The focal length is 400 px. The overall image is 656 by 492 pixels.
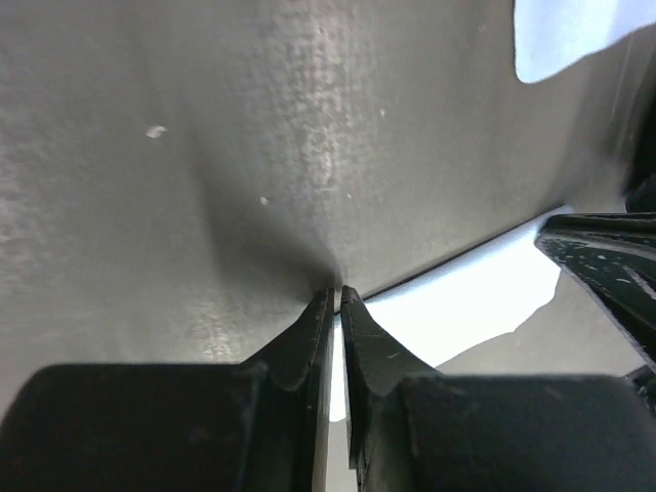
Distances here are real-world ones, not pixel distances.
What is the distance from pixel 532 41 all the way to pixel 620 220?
81mm

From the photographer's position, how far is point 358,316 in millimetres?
113

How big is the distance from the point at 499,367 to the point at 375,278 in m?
0.14

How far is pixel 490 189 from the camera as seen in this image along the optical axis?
15.9cm

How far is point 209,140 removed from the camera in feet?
0.34

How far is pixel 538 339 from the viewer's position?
253 millimetres

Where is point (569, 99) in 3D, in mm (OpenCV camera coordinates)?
(90, -56, 151)

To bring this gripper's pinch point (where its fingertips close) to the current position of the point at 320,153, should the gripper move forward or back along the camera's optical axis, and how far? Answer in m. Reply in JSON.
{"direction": "back", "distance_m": 0.030}

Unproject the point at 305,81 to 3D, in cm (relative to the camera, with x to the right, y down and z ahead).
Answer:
(-0.7, -4.4, 10.6)

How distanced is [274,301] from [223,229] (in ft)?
0.12

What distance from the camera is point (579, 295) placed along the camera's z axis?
0.24m

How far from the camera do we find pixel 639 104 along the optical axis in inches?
6.67

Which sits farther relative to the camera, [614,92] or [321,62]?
[614,92]

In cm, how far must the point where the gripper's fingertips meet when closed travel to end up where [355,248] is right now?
2.0

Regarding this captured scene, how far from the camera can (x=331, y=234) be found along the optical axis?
0.14 meters

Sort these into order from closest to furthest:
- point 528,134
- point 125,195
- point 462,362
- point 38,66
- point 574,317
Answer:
point 38,66, point 125,195, point 528,134, point 462,362, point 574,317

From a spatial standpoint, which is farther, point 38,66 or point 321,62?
point 321,62

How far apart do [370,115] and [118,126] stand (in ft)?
0.22

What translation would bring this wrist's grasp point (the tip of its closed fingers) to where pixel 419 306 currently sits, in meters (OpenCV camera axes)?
(0.038, 0.008, 0.029)

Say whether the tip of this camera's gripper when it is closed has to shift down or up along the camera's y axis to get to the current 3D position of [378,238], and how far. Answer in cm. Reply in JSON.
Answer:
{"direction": "up", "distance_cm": 2.2}

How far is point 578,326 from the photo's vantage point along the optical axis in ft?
0.88

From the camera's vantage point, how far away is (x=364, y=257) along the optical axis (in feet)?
0.49

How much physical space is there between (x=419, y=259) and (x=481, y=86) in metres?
0.07

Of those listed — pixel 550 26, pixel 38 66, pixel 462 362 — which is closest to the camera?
pixel 38 66

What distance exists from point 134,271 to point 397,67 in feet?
0.31

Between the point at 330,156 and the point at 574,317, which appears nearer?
the point at 330,156

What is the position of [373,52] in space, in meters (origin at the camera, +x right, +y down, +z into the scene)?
(0.011, -0.053, 0.109)
